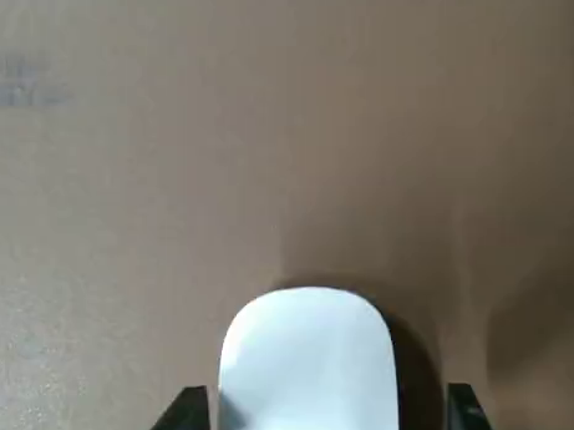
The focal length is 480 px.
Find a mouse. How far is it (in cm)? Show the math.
Pixel: (308, 382)
Edge pixels: (219, 405), (397, 405)
Span in pixels = 397 − 219 = 178 px
Real span ≈ 5.6 cm
Distance from the camera = focal length × real span ÷ span in pixels = 480 × 5.6 ÷ 178 = 15.1 cm
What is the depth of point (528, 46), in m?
0.163
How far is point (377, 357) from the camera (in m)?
0.152
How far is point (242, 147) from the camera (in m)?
0.164
